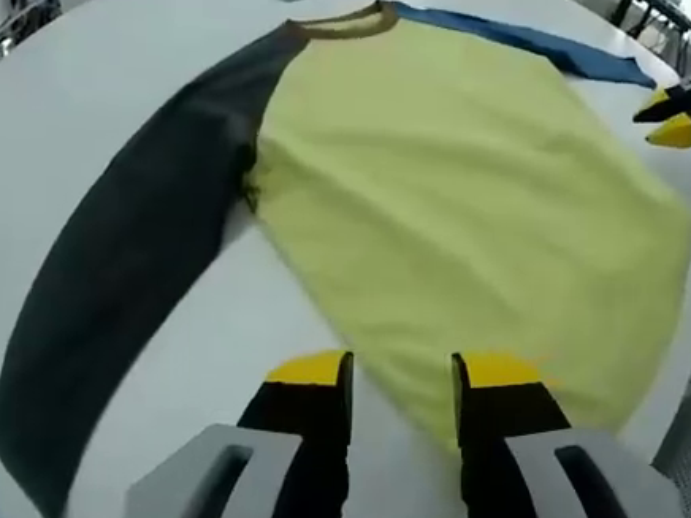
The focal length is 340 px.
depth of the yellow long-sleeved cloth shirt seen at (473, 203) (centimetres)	17.9
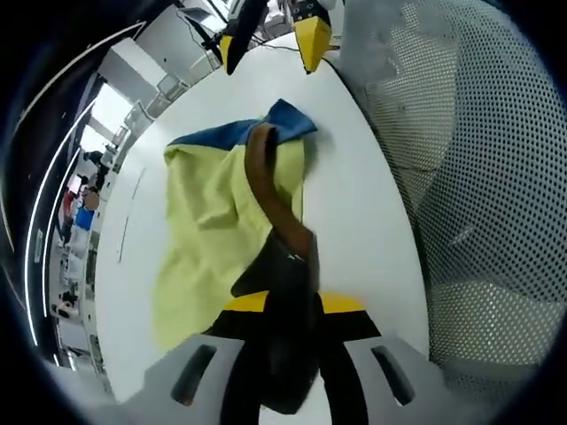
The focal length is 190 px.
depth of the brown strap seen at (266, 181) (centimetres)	15.7
